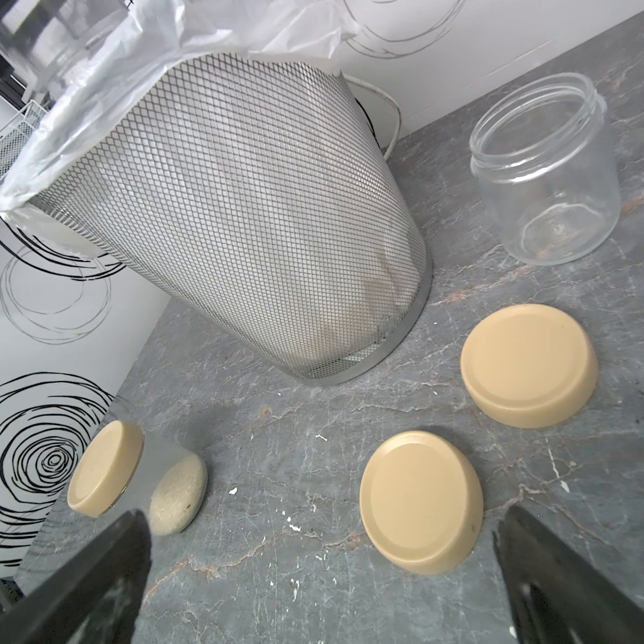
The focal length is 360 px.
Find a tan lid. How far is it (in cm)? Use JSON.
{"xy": [419, 481], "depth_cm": 24.5}
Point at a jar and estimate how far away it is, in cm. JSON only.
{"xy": [541, 146], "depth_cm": 22.2}
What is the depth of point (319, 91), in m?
0.229
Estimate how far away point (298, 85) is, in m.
0.218
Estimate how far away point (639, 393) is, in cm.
21.3
